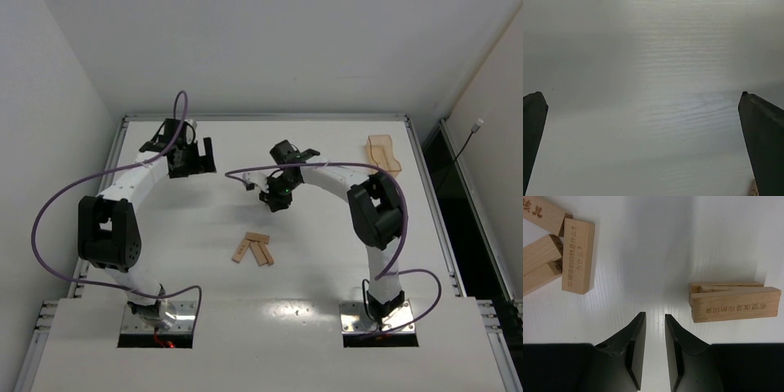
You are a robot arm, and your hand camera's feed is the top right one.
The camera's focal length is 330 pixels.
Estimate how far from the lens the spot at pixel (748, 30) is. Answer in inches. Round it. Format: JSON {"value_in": 11}
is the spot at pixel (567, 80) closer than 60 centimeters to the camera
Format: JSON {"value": true}
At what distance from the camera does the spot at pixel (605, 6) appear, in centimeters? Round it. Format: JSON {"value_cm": 24}
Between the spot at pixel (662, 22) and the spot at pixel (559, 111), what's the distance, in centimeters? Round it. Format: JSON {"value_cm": 11}
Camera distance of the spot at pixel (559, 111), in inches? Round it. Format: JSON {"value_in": 11}
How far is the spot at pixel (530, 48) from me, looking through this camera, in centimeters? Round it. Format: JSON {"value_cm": 24}
